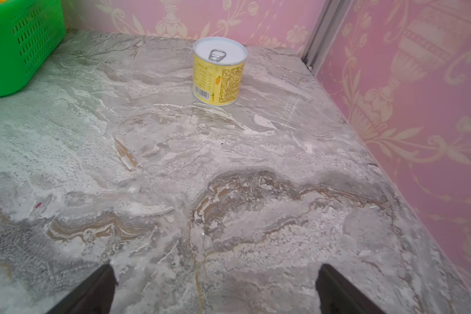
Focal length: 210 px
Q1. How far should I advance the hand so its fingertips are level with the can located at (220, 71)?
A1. 22.8 centimeters more.

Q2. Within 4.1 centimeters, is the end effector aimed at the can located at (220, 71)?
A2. nope

